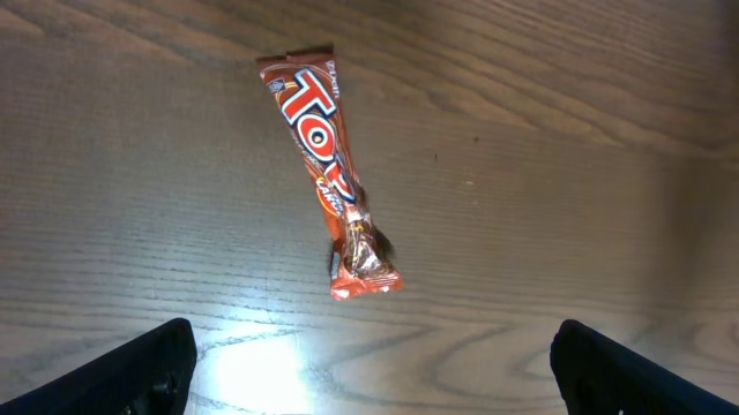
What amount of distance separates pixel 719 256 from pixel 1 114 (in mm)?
650

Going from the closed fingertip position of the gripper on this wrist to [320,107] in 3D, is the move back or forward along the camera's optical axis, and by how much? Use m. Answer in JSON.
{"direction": "forward", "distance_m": 0.141}

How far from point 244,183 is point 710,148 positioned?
18.21 inches

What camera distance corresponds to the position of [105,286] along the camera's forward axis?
0.24 meters

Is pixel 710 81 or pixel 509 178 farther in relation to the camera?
pixel 710 81

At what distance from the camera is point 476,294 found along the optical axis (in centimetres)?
33.0

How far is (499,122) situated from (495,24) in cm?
7.6

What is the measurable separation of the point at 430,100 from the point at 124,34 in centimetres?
20.4

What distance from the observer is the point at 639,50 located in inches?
13.32

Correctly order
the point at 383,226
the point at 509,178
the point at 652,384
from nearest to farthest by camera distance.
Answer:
the point at 652,384 < the point at 383,226 < the point at 509,178

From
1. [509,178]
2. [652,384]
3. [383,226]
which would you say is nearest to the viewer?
[652,384]

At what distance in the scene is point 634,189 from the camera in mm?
366

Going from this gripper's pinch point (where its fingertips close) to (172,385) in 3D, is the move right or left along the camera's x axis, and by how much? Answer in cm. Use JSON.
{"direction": "left", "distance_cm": 4.5}

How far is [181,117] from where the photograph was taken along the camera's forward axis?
23.9cm

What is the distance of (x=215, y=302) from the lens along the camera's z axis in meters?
0.27

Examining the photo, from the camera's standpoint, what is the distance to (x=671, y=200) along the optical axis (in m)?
0.38

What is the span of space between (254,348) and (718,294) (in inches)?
20.27

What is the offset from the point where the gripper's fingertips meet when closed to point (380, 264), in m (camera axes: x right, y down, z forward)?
(0.006, 0.006, 0.170)

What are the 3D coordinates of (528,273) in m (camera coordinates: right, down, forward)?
(0.143, 0.060, 0.344)

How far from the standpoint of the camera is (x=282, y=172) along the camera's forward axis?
263 millimetres

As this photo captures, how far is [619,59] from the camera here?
1.094ft

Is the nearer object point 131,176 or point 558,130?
point 131,176

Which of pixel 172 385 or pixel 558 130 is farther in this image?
pixel 558 130

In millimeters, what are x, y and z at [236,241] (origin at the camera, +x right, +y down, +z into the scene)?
(-95, 23, 262)

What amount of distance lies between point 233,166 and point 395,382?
0.727 feet

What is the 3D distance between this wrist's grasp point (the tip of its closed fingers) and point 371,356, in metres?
0.23

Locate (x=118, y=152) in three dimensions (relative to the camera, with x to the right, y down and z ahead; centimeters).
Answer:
(-15.8, -3.5, 23.1)
